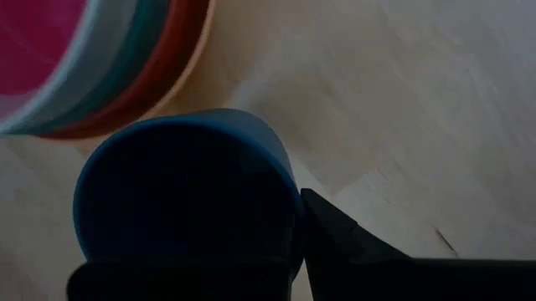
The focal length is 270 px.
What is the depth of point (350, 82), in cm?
18.2
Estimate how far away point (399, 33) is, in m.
0.173
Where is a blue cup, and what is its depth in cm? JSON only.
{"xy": [187, 195], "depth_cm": 14.8}
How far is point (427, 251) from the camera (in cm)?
20.0
